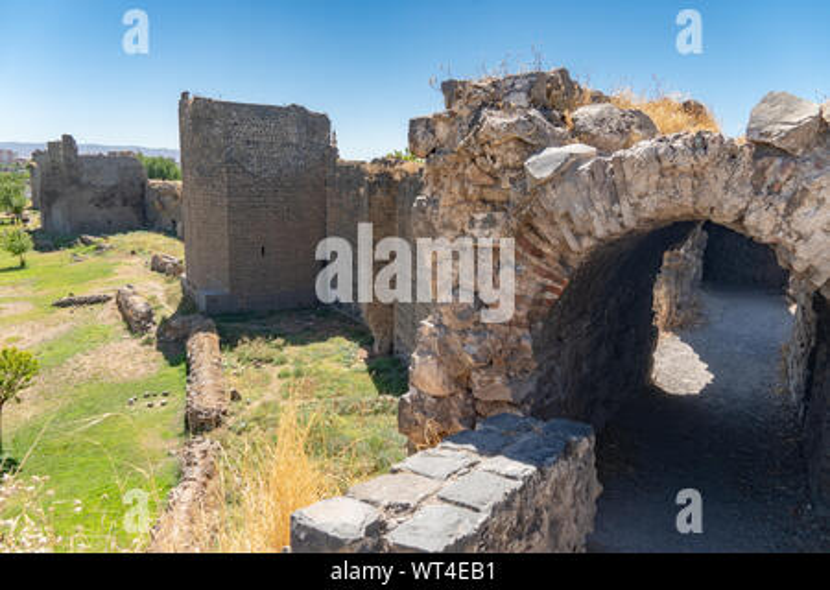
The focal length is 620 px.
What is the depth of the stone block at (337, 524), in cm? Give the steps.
Endpoints: (290, 524), (384, 524)
Real size ≈ 39.9 cm
Apparent size = 384 - 290 = 94 px
Distance = focal length × real size / apparent size = 620 × 39.9 / 94 = 263.2 cm
